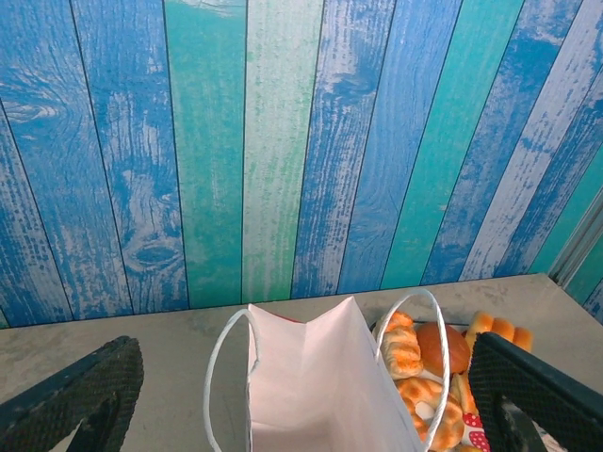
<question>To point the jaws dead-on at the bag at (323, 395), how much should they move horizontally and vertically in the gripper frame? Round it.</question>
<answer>right by 1 inch, down by 11 inches</answer>
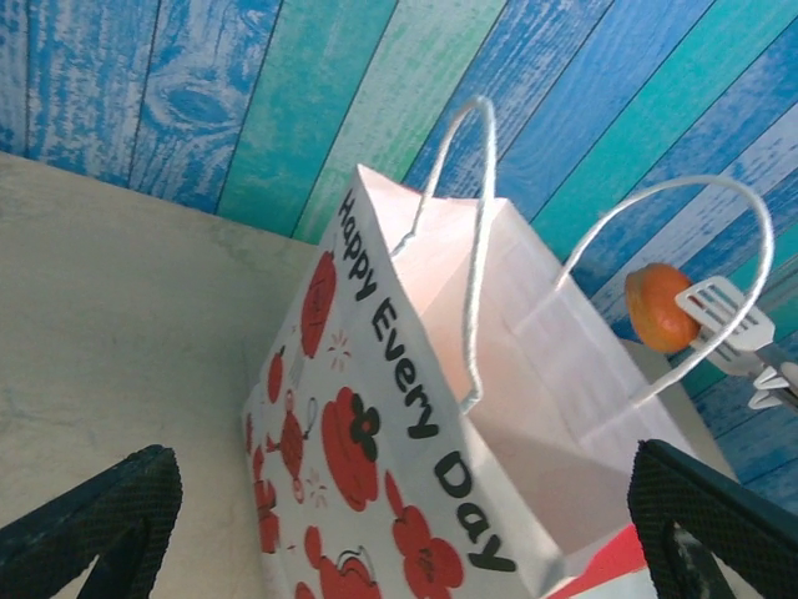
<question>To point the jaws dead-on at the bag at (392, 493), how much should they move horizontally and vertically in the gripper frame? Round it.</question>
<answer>left by 0 inches, down by 4 inches</answer>
